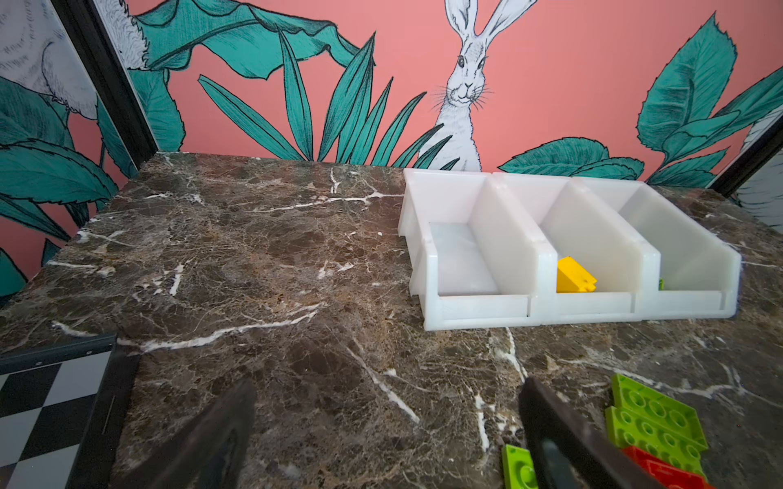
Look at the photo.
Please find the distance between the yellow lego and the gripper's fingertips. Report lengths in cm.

Roughly 30.5 centimeters.

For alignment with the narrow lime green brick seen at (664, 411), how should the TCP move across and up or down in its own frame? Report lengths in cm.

Right 24.9 centimeters, down 15.0 centimeters.

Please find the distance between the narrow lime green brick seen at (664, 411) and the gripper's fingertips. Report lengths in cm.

Roughly 30.4 centimeters.

